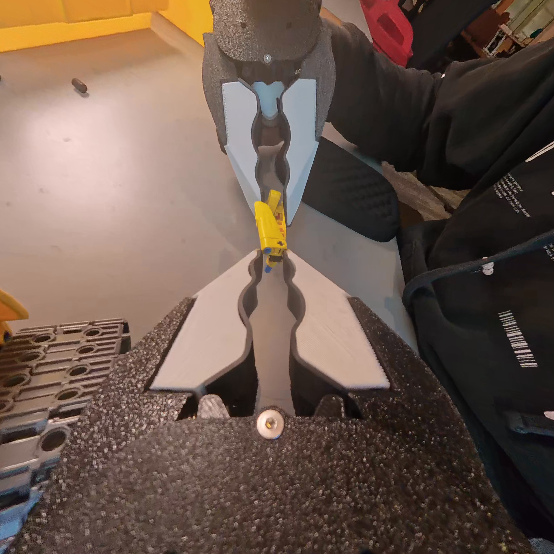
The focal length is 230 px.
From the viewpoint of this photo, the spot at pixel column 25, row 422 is 6.3 cm away.
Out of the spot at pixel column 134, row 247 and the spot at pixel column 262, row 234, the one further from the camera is the spot at pixel column 134, row 247.
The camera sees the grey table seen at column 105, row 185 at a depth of 18.1 cm.
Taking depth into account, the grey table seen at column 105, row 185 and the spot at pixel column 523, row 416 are 35.1 cm apart.
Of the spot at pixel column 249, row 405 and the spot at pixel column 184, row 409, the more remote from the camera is the spot at pixel column 249, row 405.
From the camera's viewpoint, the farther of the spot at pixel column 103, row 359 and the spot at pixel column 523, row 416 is the spot at pixel column 523, row 416.
